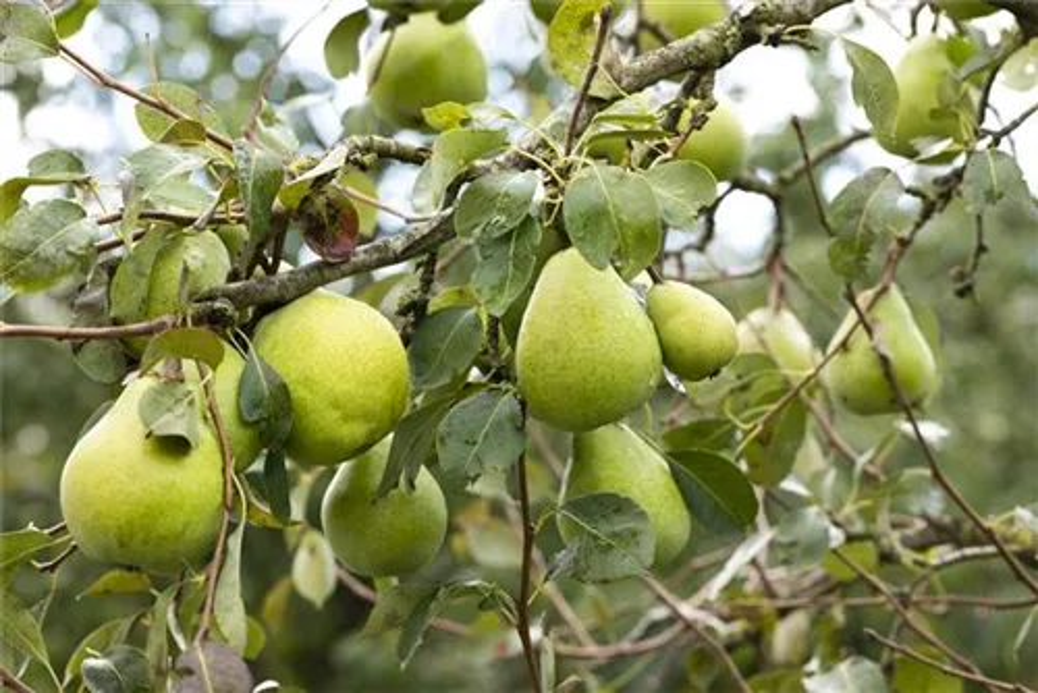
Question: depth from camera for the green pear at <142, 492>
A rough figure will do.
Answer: 954 mm

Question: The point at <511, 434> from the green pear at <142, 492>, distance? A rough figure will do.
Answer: 168 mm

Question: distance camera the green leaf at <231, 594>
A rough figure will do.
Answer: 1011 mm

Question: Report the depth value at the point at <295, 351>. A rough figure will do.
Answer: 999 mm

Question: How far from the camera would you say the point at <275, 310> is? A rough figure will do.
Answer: 1028 mm

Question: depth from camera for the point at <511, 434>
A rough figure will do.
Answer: 1021 mm

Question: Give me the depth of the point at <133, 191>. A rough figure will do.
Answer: 976 mm

